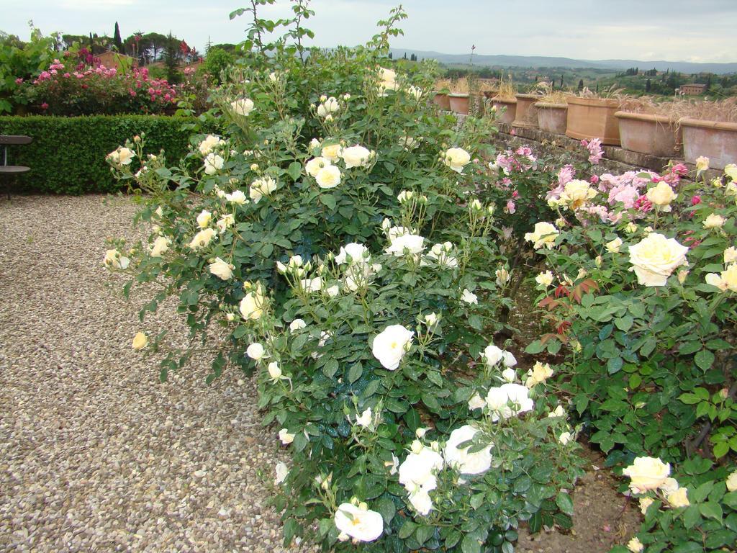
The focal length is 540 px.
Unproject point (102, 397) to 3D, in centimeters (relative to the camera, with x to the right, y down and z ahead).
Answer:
(-137, 62, 281)

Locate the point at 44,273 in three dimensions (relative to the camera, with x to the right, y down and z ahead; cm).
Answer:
(-270, -2, 454)

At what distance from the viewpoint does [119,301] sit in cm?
404

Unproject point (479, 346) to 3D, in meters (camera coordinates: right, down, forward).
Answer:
(0.35, 0.22, 1.71)

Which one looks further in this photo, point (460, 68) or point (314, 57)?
point (460, 68)

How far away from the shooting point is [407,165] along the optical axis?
244 cm

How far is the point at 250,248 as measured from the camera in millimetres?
2035

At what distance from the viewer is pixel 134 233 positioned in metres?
5.61

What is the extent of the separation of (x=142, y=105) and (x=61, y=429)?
7.00 m

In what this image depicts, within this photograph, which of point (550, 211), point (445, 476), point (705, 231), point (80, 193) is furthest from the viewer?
point (80, 193)

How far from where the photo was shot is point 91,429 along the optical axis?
2553mm

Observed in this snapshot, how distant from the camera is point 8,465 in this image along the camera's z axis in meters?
2.31

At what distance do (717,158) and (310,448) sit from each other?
106 inches

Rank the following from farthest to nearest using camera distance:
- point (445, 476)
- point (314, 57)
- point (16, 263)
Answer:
point (16, 263), point (314, 57), point (445, 476)

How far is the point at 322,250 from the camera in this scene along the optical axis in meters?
2.24

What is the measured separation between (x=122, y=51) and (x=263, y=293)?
20.1 meters

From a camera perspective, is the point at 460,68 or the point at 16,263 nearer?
the point at 16,263

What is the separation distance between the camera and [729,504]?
3.41ft

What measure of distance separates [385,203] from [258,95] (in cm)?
83

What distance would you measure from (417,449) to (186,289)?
143 centimetres

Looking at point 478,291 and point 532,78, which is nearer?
point 478,291

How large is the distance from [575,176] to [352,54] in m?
1.57

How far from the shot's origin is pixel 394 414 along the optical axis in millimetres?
1494
